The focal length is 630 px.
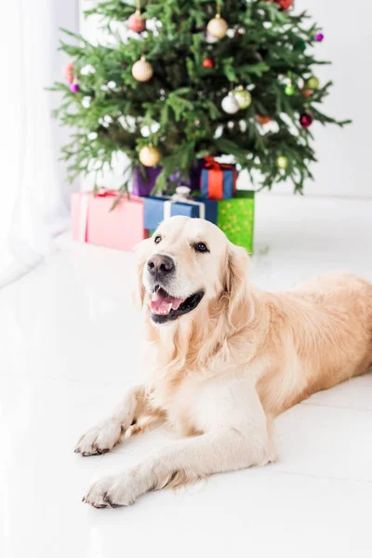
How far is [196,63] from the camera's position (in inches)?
141

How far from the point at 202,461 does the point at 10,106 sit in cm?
270

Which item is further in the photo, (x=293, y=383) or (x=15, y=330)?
(x=15, y=330)

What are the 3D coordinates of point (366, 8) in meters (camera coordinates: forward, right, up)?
(5.80, 1.68, 2.50)

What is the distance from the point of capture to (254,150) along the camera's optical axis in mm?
3984

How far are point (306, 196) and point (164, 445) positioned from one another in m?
4.71

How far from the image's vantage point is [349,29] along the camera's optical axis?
5.89 m

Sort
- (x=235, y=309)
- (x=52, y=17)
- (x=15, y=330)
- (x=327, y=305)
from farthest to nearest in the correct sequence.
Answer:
(x=52, y=17) > (x=15, y=330) > (x=327, y=305) > (x=235, y=309)

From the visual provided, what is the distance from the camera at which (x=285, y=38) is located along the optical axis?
3916mm

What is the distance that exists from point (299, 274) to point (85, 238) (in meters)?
1.59

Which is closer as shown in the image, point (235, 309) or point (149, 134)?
point (235, 309)

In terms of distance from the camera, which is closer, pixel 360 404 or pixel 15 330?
pixel 360 404

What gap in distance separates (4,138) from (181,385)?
2.30 m

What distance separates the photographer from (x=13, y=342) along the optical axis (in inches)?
107

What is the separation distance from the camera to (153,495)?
169cm

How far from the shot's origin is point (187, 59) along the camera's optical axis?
3547 mm

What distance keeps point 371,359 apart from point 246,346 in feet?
2.53

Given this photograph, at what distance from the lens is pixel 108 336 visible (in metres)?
2.82

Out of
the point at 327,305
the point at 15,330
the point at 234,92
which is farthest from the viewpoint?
the point at 234,92

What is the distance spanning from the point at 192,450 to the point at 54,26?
161 inches

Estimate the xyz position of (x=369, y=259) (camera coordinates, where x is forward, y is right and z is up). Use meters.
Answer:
(4.09, 1.20, 0.13)

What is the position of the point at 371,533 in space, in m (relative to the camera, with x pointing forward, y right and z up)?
(1.57, 0.47, -0.64)

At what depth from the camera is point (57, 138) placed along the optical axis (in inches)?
198
